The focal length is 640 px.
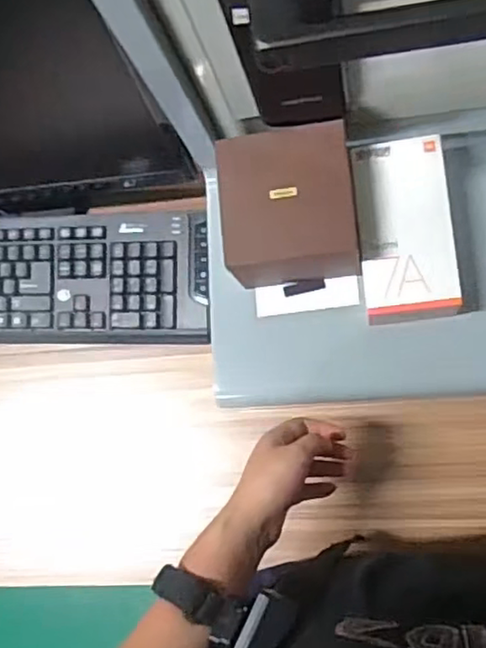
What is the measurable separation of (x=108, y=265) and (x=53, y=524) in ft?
1.84

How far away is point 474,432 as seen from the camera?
0.65 m

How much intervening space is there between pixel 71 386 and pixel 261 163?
0.63 meters

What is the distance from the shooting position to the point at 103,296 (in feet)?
2.34

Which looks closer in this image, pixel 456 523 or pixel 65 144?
pixel 456 523

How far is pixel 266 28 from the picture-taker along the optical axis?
0.37 metres

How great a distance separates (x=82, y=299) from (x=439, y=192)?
1.289ft

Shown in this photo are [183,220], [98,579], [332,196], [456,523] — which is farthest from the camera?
[98,579]

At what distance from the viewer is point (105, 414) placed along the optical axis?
108.3 centimetres

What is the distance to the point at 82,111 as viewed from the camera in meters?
1.02

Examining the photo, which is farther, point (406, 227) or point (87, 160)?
point (87, 160)

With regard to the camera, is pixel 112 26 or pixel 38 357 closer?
pixel 112 26

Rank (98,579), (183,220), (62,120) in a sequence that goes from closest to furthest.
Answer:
1. (183,220)
2. (62,120)
3. (98,579)

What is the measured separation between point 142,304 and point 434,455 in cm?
34.9

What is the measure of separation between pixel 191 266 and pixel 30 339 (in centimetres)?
20.6

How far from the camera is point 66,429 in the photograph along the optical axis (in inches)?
41.81

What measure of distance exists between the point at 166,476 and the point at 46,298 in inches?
20.37

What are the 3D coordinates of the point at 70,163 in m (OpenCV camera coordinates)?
(-0.263, -0.242, 1.016)

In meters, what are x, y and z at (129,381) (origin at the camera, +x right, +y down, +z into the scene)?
(-0.190, 0.101, 1.089)

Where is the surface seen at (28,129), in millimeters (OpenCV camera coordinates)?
(-310, -279, 969)

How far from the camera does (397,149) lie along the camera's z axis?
1.914ft

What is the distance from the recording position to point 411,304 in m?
0.56

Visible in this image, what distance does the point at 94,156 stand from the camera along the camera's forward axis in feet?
3.40
